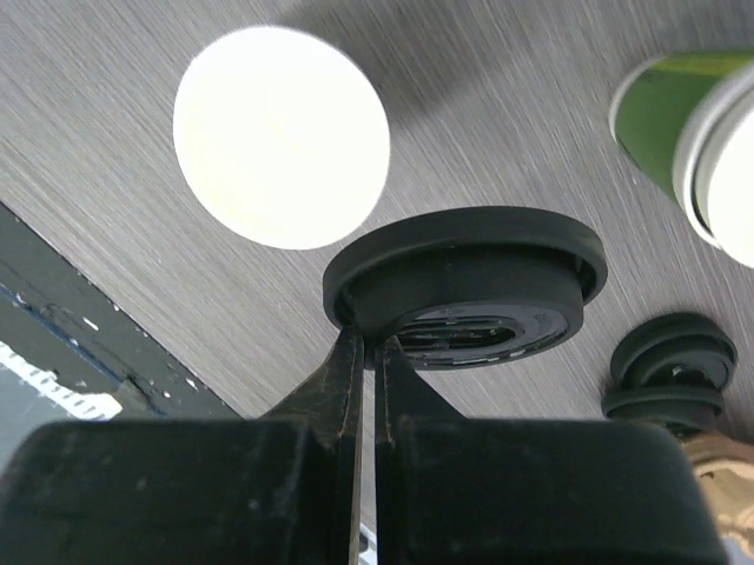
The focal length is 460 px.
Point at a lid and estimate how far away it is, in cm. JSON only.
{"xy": [280, 134], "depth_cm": 21.8}
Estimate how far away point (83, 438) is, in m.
0.033
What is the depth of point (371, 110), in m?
0.179
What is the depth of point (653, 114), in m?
0.227
